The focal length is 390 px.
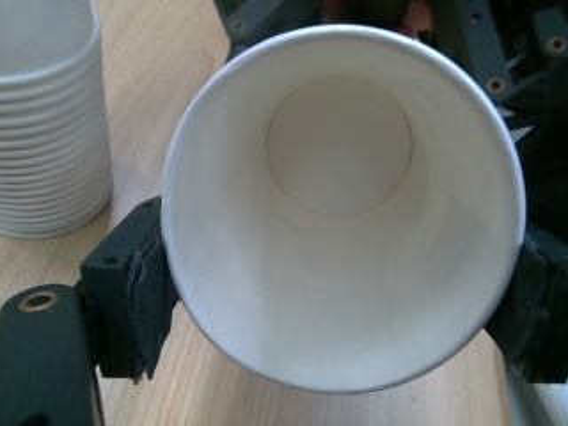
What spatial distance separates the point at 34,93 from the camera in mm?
130

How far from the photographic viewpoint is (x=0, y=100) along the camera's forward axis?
0.126m

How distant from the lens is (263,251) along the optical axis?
114 mm

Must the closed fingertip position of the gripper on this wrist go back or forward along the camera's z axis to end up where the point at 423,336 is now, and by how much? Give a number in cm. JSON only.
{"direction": "back", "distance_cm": 2.7}

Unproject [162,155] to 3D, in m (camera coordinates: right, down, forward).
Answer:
(-0.079, -0.037, 0.248)

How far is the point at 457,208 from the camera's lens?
94 mm

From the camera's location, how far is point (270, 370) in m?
0.084

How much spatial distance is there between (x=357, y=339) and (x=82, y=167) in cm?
14.5

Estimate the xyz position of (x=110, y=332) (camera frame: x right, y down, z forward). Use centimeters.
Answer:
(-3.3, 2.3, 7.3)

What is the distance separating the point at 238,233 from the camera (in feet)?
0.352

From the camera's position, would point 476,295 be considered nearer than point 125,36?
Yes

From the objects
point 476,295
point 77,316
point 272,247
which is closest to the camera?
point 77,316

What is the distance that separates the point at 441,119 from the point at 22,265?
0.198 m

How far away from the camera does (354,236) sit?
13.4cm

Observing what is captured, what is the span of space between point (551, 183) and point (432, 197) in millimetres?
318

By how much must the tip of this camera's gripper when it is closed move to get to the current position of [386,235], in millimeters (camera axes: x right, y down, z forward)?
(25, 0, 11)

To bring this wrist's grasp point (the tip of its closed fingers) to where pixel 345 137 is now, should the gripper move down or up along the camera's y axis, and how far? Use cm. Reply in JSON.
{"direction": "up", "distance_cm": 3.4}

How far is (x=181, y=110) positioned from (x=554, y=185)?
326 mm

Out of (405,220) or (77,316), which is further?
(405,220)

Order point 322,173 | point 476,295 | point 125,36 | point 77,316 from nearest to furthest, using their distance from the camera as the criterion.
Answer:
point 77,316
point 476,295
point 322,173
point 125,36

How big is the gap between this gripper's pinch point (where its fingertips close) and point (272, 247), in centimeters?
1.2

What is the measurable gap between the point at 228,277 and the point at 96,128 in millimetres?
113

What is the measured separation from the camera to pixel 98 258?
7.1cm

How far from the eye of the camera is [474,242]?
87mm

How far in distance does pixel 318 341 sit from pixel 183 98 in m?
0.236

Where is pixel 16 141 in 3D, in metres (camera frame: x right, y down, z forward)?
(-0.100, -0.027, 0.142)
